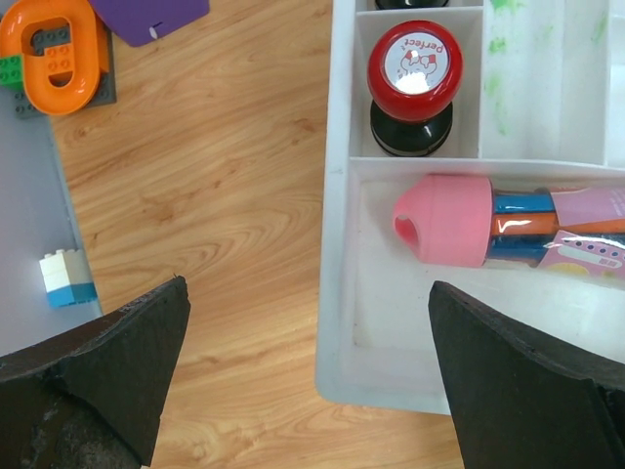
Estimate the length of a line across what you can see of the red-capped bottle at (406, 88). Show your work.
Real size: about 3.2 cm
Opposite edges: (369, 88), (458, 88)
Size in pixels = 458 - 369 = 89 px
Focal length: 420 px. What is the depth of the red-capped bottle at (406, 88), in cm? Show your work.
Distance = focal length * real size / size in pixels = 420 * 3.2 / 89 = 15.1 cm
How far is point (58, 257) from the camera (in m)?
0.476
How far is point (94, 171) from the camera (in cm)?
48.8
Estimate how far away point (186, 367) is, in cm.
46.0
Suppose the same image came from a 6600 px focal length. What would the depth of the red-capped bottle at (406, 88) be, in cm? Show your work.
Distance = focal length * real size / size in pixels = 6600 * 3.2 / 89 = 237.3 cm
